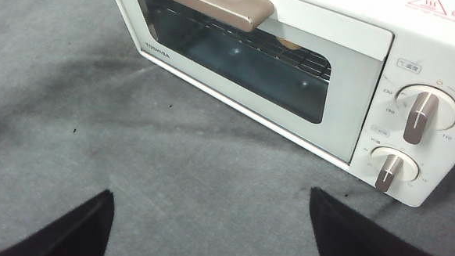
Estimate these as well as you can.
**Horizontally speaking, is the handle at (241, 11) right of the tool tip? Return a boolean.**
true

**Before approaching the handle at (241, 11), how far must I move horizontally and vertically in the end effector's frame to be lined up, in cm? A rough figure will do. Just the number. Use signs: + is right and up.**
(2, 5)

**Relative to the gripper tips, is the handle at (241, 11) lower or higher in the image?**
higher

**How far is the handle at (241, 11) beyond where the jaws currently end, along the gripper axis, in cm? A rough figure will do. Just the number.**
15

